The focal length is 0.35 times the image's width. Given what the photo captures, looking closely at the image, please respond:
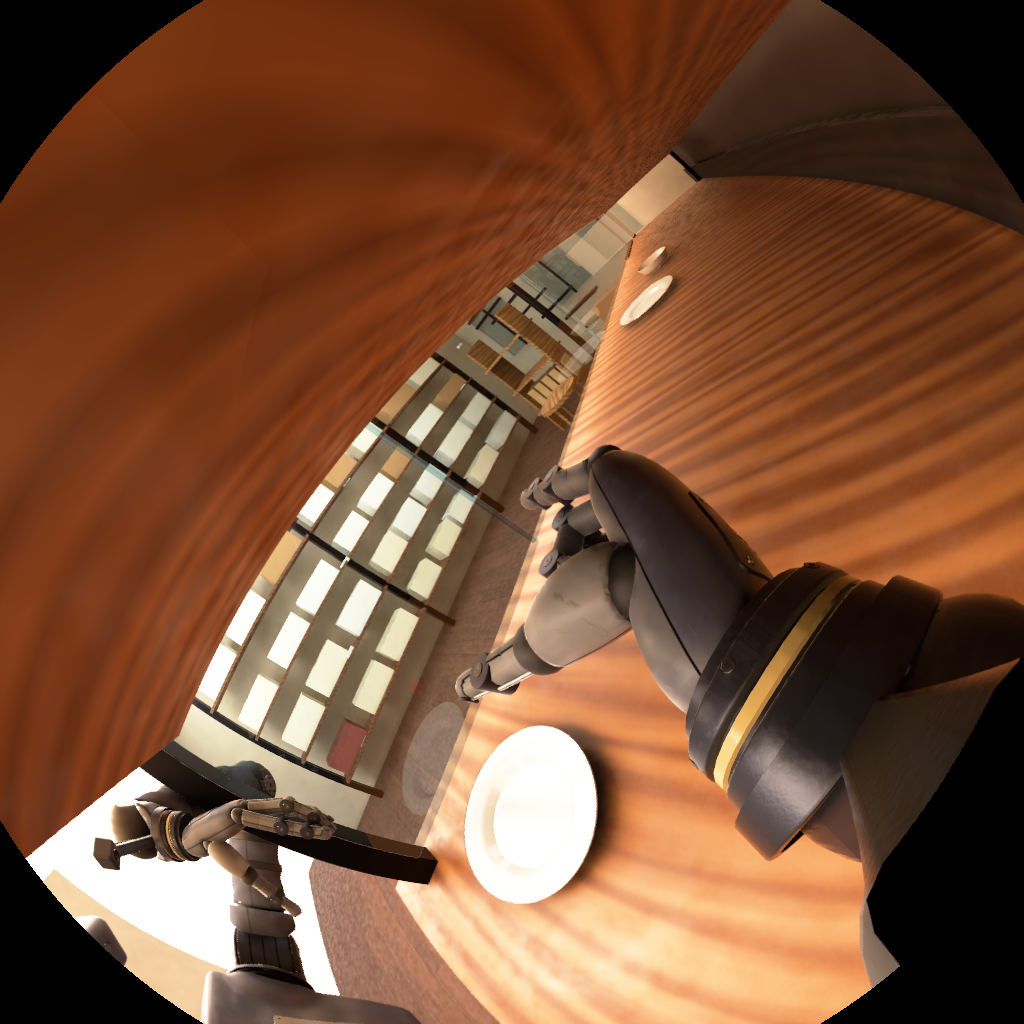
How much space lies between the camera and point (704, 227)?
1.034 meters

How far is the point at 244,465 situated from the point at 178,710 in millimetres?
276

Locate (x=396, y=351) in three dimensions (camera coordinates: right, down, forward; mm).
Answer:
(-124, -173, 348)

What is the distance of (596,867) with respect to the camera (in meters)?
0.204

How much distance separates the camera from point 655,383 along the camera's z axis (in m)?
0.679

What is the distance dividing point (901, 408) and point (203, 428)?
51.2 cm

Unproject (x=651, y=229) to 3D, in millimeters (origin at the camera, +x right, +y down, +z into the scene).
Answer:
(1162, -2352, 2193)

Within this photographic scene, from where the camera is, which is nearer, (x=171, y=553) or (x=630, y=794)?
(x=171, y=553)

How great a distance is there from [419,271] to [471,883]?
2.108 feet

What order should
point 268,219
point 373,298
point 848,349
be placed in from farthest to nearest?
point 848,349, point 373,298, point 268,219

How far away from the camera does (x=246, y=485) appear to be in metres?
0.187

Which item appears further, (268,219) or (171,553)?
(171,553)

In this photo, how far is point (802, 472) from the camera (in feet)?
0.927

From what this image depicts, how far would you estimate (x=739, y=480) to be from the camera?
14.14 inches

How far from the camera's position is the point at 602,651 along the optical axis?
0.396 meters

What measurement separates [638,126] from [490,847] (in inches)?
40.86

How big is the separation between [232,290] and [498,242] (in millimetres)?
393

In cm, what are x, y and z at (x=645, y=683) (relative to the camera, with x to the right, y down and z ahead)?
(13.4, 17.2, 31.7)

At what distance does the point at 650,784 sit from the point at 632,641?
16.3 centimetres

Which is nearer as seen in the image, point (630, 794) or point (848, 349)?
point (630, 794)

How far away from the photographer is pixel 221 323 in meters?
0.080

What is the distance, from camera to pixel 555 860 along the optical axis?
0.224 meters

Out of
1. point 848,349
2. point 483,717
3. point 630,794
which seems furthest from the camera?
point 483,717
